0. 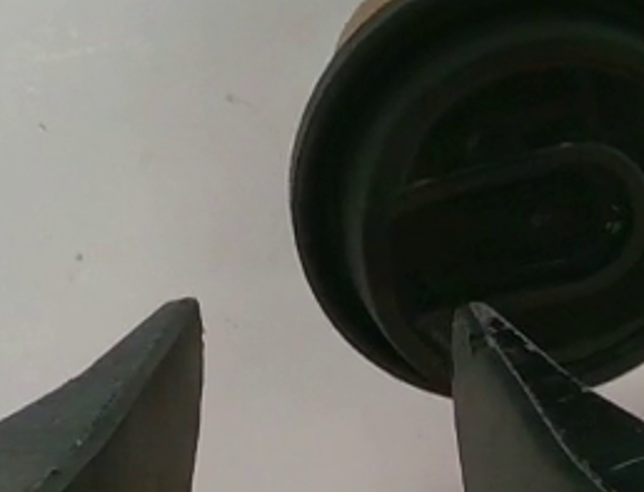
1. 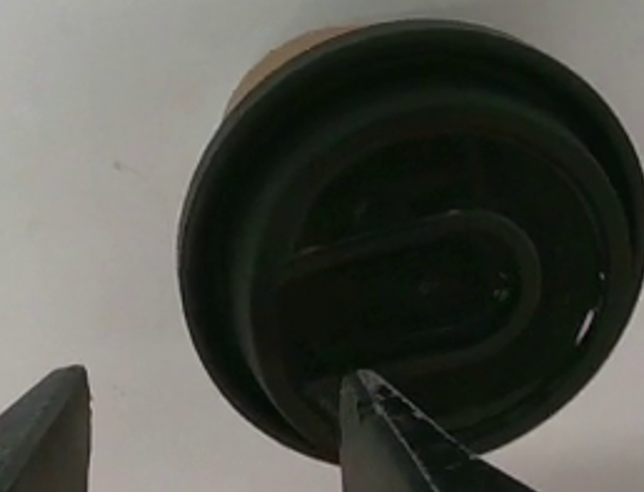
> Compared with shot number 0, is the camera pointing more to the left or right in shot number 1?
Right
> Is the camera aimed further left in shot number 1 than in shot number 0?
No
